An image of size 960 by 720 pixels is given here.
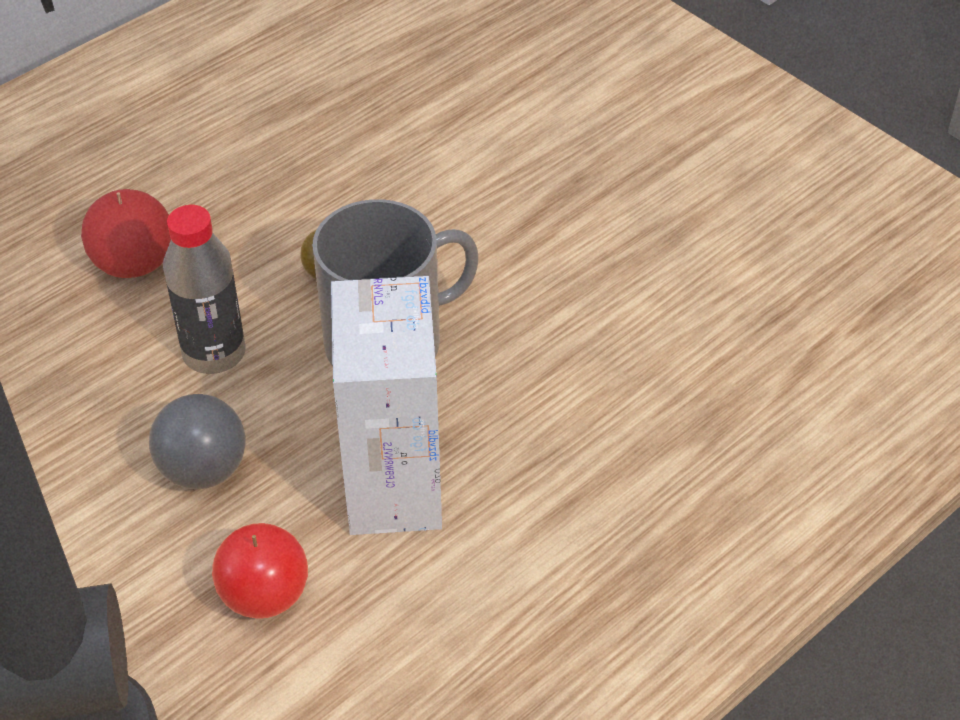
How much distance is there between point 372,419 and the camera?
1.039 m

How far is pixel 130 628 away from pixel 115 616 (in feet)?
0.480

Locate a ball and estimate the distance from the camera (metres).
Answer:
(197, 441), 1.112 metres

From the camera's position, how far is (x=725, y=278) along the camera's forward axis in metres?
1.293

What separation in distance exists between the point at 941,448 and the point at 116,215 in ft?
2.095

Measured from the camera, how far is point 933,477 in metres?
1.163

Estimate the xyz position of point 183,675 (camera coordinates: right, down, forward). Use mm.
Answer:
(-192, 204, 1060)

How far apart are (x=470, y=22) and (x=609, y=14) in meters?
0.129

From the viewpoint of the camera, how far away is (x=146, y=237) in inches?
49.40

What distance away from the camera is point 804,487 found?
3.798ft

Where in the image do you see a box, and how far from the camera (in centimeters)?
(387, 403), 102.8 centimeters

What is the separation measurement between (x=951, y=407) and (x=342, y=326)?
18.44 inches

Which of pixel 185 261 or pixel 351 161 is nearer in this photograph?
pixel 185 261

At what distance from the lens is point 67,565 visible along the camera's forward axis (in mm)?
868

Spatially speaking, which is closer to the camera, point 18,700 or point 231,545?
point 18,700

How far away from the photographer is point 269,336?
125.5 centimetres

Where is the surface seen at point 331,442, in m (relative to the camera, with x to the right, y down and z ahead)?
(-0.108, 0.060, 1.186)

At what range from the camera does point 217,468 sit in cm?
112.2

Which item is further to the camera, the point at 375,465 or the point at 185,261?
the point at 185,261
